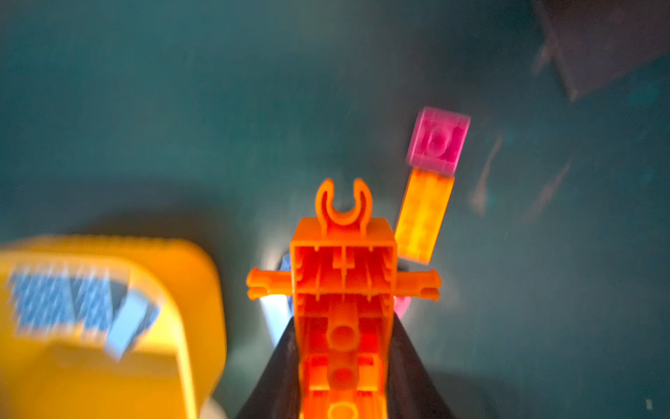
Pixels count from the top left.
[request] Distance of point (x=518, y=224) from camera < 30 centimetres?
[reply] yes
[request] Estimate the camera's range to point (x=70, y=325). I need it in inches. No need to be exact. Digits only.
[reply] 9
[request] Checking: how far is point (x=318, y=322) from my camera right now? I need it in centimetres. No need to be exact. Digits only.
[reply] 8
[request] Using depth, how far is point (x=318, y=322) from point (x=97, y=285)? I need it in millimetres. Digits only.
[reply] 263
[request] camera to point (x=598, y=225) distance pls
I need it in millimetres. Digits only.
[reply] 182
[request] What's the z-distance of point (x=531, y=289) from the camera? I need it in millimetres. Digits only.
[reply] 197
